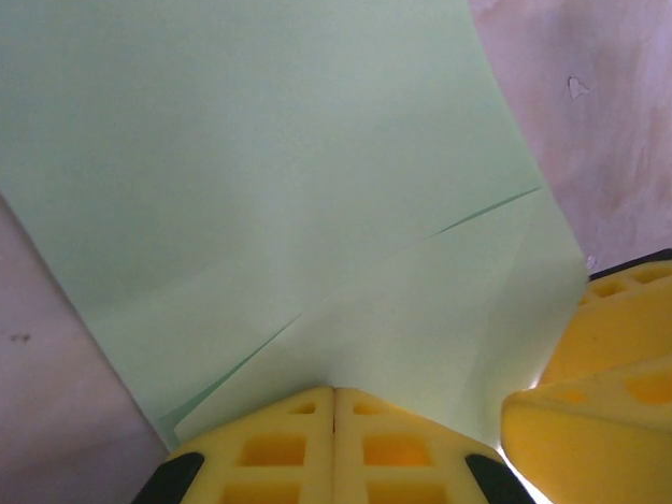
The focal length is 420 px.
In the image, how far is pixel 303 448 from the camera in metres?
0.070

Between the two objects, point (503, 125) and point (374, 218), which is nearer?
point (374, 218)

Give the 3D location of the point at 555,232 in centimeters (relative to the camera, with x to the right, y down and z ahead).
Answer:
(7.7, -0.7, 14.8)

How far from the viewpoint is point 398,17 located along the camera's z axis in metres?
0.088

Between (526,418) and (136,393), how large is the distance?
2.94 inches

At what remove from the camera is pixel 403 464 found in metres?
0.073

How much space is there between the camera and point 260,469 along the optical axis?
6.0cm

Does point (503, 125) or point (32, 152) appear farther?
point (503, 125)

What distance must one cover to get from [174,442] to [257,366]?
1.9 centimetres

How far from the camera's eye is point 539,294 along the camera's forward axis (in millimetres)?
139

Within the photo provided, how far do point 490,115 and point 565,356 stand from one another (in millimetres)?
71

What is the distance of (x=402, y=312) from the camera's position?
10.4 centimetres

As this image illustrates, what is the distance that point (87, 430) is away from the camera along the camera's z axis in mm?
65

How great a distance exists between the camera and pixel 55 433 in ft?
0.203

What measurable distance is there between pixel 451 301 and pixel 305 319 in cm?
4.8

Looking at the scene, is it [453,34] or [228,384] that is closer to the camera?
[228,384]

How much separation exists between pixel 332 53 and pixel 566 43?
3.67 inches

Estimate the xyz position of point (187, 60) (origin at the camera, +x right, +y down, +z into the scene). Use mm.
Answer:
(-23, -29, 64)

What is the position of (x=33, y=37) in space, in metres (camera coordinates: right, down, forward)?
(-0.038, -0.027, 0.052)

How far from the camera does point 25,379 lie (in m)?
0.058

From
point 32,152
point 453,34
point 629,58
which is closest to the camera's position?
point 32,152

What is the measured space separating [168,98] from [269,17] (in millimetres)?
23

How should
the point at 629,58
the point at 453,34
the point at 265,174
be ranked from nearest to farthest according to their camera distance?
1. the point at 265,174
2. the point at 453,34
3. the point at 629,58
